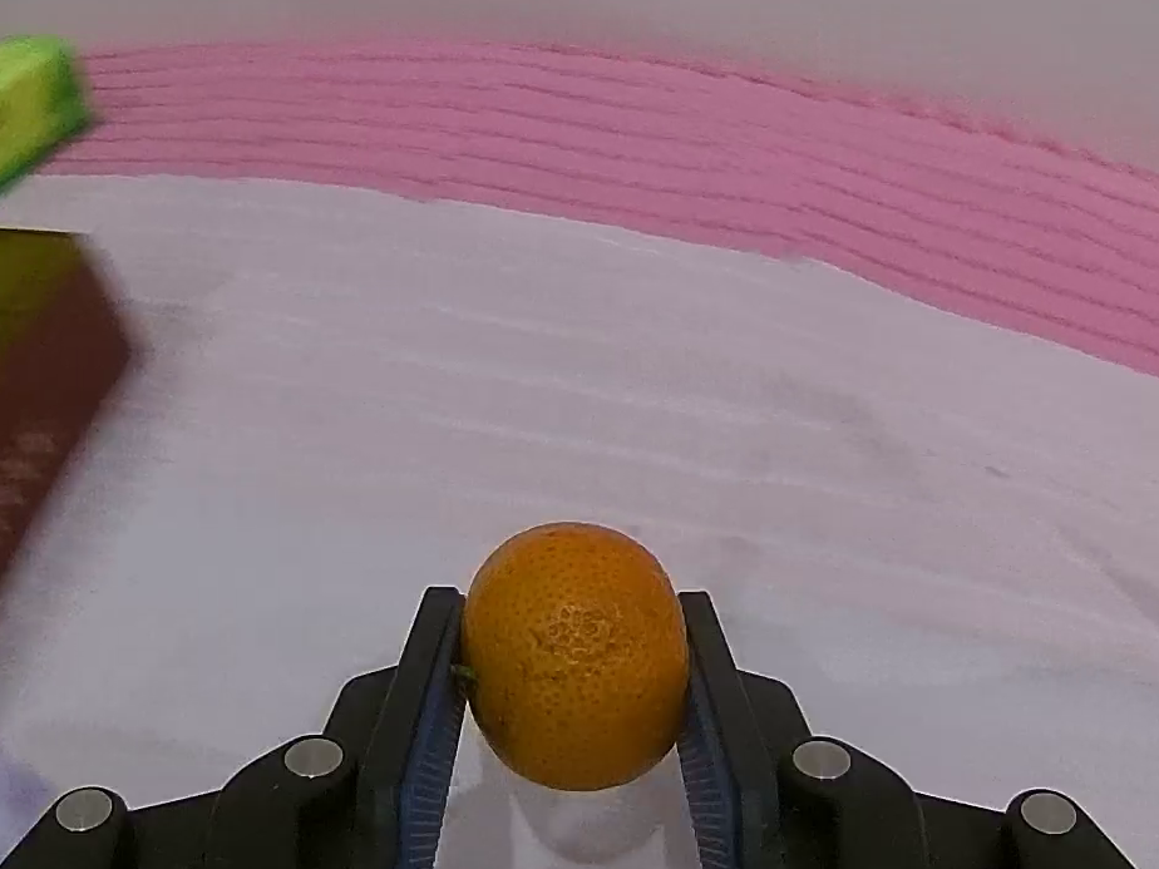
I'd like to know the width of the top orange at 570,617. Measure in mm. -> 29 mm.
